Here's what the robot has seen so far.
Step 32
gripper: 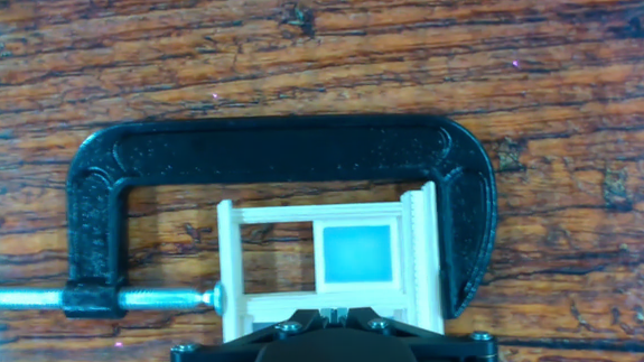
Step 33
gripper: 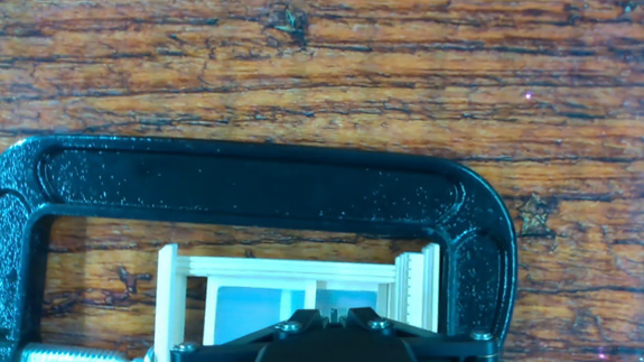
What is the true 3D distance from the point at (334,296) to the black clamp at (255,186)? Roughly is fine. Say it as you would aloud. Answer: seventy-five millimetres
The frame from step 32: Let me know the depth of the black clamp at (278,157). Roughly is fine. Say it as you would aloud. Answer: three hundred fifty-five millimetres
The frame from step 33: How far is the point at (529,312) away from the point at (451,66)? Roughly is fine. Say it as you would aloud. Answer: one hundred forty-six millimetres
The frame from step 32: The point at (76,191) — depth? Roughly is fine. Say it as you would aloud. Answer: three hundred sixty-four millimetres
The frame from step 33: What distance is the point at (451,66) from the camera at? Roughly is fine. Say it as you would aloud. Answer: two hundred eighty-nine millimetres
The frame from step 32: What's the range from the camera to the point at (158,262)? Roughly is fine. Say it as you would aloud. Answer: three hundred seventy-three millimetres
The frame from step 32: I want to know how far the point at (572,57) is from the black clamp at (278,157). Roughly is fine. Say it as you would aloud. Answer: two hundred twenty millimetres
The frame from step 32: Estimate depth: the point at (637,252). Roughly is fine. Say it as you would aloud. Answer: three hundred fifty-two millimetres
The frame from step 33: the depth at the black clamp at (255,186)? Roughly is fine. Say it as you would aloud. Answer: two hundred seventy-nine millimetres
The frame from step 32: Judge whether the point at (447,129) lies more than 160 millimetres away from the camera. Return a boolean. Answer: true
